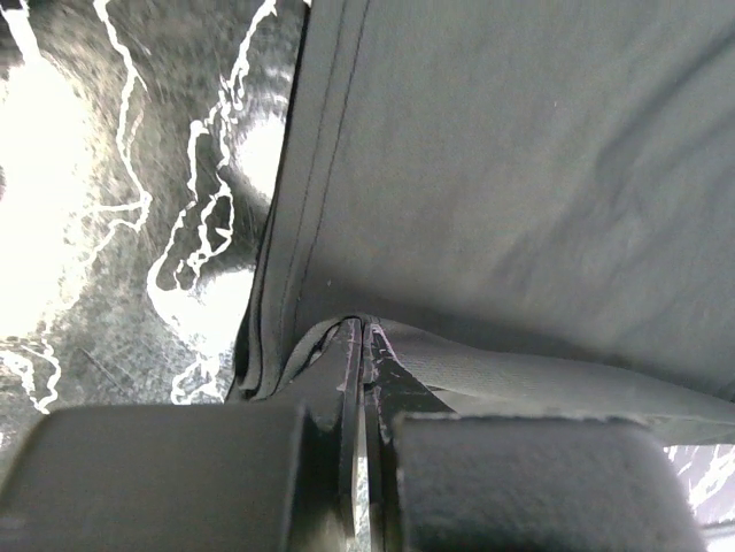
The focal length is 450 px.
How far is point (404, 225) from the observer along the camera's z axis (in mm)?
182

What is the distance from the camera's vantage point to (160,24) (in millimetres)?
132

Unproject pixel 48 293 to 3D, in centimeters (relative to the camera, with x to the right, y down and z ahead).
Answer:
(-10.7, 0.5, 14.8)

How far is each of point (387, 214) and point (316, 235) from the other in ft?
0.097

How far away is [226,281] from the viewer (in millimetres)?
170

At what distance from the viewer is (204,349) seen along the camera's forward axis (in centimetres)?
17.7

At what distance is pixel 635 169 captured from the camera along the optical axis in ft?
0.686

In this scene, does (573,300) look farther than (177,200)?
Yes

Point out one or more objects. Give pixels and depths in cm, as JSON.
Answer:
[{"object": "cloth", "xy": [517, 173], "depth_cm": 18.8}]

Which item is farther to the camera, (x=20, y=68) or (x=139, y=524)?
(x=20, y=68)

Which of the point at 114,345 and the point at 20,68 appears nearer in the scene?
the point at 20,68

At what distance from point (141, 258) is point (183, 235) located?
0.016 meters

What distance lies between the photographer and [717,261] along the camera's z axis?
0.254 metres

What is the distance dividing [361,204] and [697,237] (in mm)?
193

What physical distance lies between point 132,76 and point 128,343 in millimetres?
92

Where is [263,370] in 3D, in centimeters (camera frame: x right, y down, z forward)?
(-4.5, 3.8, 18.8)

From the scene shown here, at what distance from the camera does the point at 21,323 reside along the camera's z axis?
0.487ft

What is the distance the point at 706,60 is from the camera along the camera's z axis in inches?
8.01
